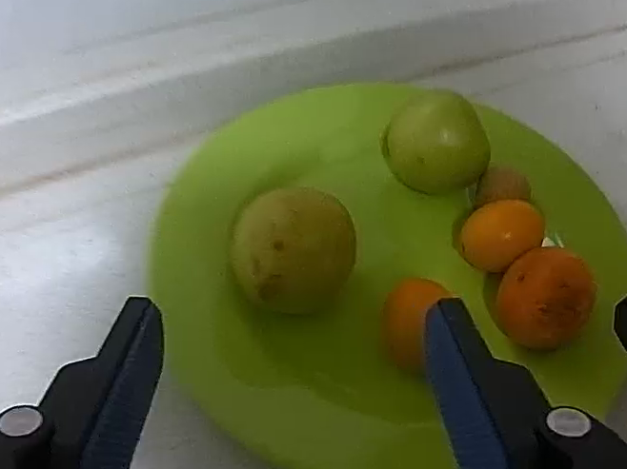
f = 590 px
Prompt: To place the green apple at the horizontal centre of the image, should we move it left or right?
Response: left

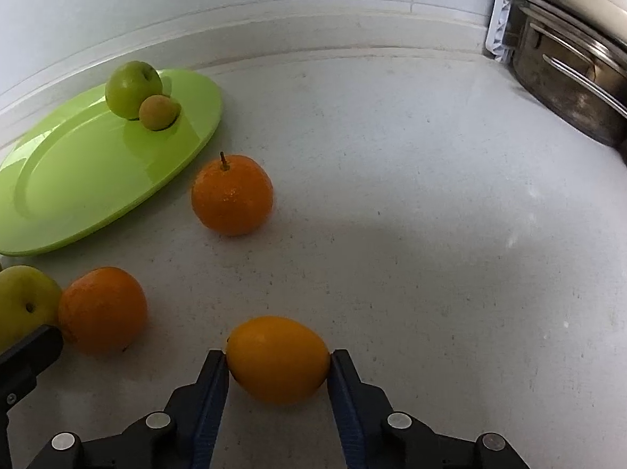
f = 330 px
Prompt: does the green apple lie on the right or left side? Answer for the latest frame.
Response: left

